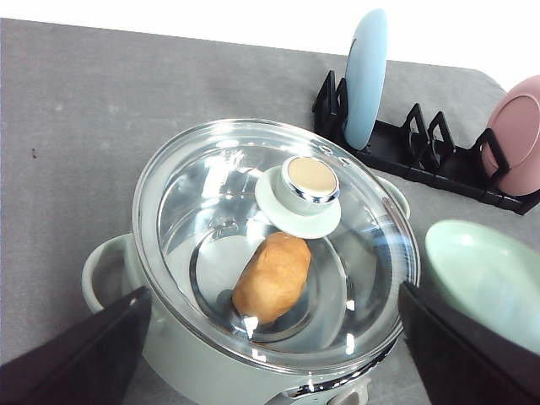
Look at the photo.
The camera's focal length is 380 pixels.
If this photo were printed on thin paper and viewed from the front, which side would the blue plate seen at 365,75 be on, left or right?
=> right
Is the blue plate seen at 365,75 farther from the right or left edge of the photo?
=> left
